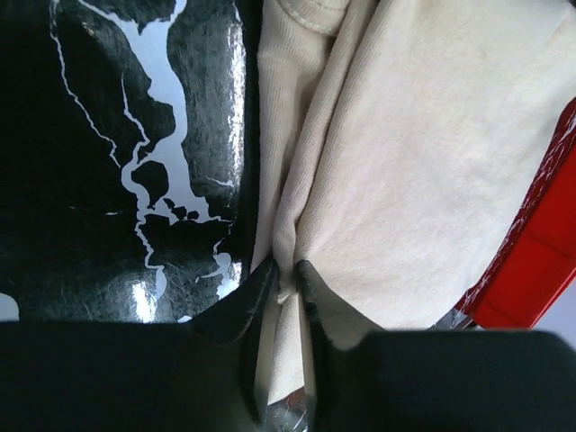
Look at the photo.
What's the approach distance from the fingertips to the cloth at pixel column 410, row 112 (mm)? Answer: 41
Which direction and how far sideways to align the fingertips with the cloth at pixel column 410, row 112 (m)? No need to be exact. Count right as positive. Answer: 0.05
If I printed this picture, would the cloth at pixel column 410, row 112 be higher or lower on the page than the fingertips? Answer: higher
